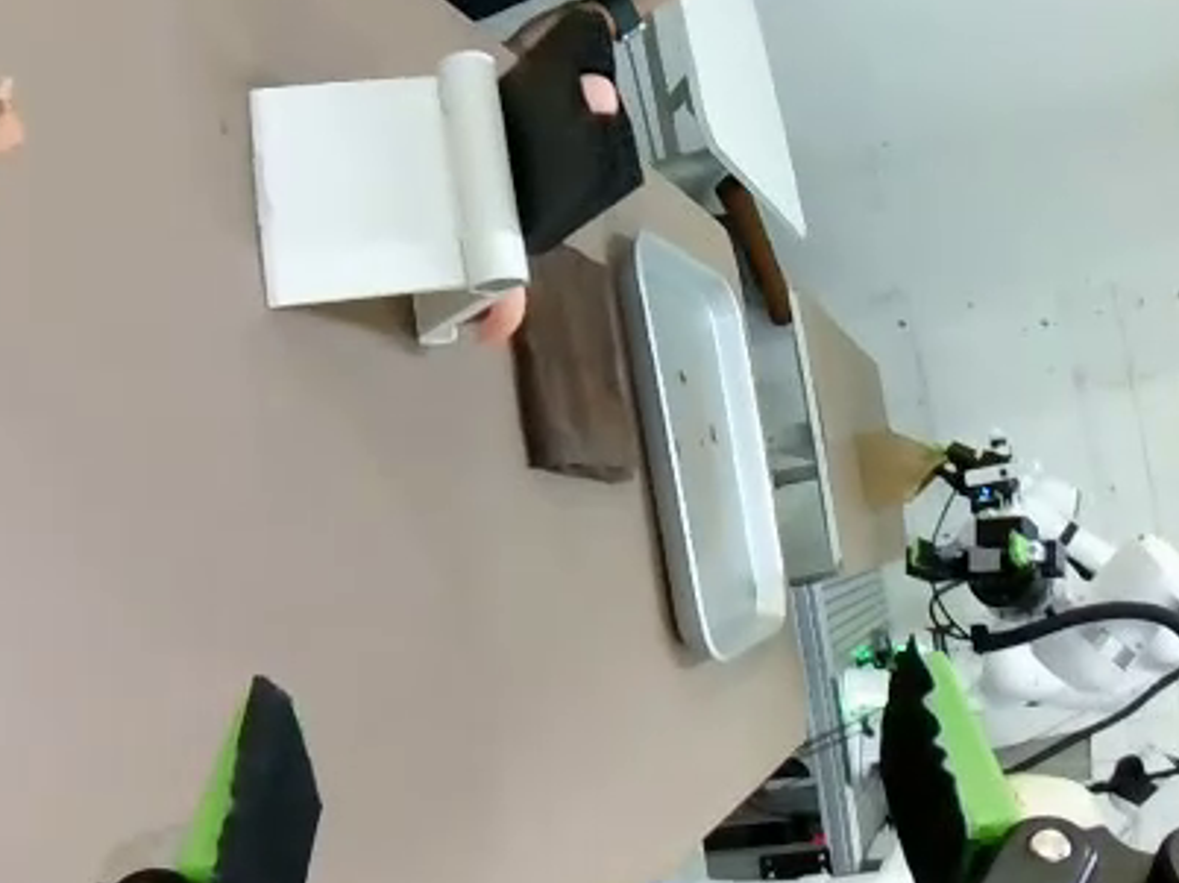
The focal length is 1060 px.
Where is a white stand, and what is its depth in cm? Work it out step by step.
Location: (385, 177)
Endpoints: (259, 230), (511, 189)
Apparent span = √((511 − 259)² + (230 − 189)²) = 255 px
True span ≈ 11.1 cm
Distance = focal length × true span / apparent span = 1060 × 11.1 / 255 = 46.1 cm
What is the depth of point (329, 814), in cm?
40.7
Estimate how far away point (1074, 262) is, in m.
3.896
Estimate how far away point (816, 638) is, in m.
2.096
